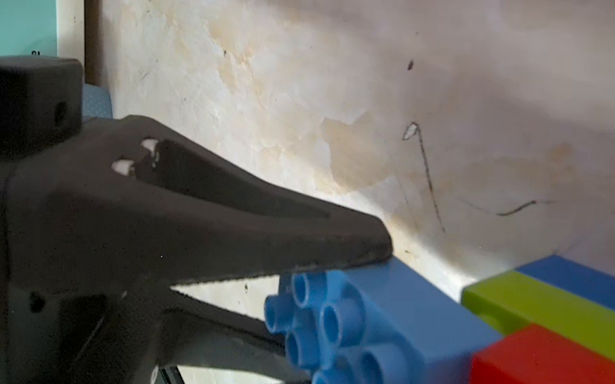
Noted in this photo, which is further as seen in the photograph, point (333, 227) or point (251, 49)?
point (251, 49)

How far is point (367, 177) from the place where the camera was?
0.18 m

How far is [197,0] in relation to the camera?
0.29 meters

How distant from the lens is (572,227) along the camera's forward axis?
0.13 meters

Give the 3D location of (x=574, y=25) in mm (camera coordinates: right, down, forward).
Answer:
(67, -40, 119)

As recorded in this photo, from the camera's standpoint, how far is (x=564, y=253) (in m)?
0.13

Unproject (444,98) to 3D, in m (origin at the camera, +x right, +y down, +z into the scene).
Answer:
(0.043, -0.029, 0.153)

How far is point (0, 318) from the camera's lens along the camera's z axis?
8.7 centimetres

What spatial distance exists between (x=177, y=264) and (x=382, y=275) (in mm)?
45

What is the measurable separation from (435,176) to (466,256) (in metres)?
0.03

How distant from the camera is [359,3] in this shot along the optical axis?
17.9 cm

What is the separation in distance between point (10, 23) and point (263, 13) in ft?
1.20

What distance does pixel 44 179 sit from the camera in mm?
82

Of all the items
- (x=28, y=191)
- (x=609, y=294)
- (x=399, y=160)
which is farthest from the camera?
(x=399, y=160)

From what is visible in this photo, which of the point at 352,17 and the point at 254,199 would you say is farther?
the point at 352,17

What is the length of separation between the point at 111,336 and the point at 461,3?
136 mm

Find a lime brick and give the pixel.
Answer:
(569, 324)

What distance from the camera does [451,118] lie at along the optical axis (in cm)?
15.1
